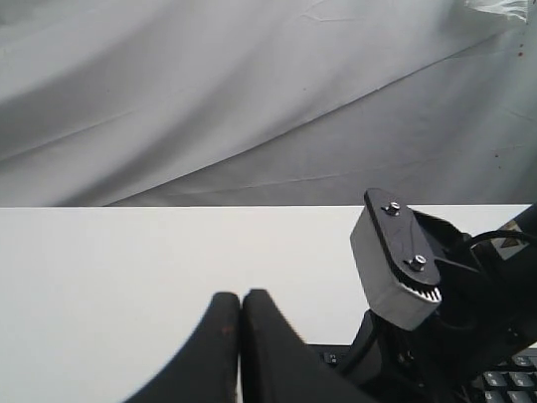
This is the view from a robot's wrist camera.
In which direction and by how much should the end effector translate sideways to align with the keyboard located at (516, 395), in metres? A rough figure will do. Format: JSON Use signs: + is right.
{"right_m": 0.19}
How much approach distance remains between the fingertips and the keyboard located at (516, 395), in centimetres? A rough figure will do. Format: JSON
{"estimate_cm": 18}
